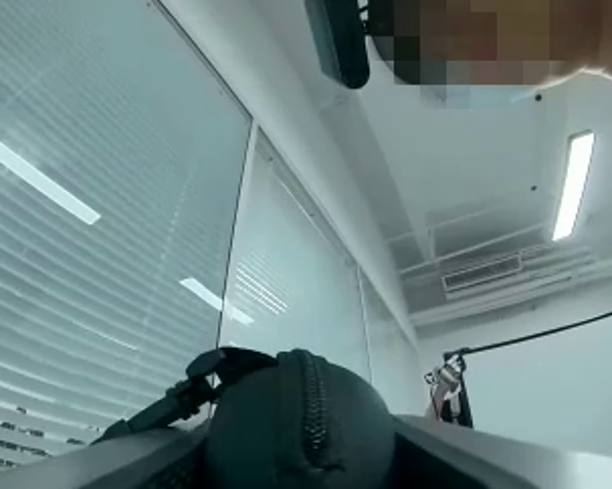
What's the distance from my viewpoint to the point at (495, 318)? 3.45 m.
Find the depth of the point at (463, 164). 2.53 m.
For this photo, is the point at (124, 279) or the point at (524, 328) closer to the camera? The point at (124, 279).
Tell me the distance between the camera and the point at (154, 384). 0.44 m.
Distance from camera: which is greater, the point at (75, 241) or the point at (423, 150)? The point at (423, 150).
